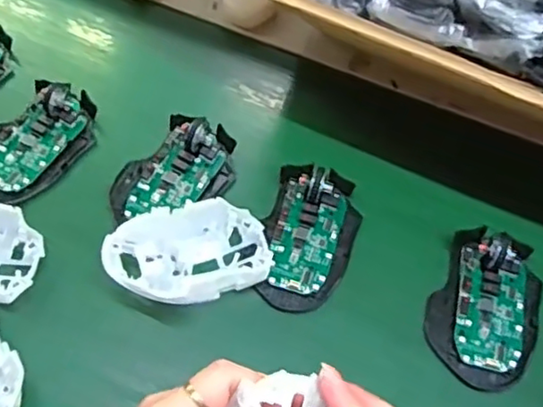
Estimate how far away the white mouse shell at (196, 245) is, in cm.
43.7
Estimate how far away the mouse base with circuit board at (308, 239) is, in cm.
45.7
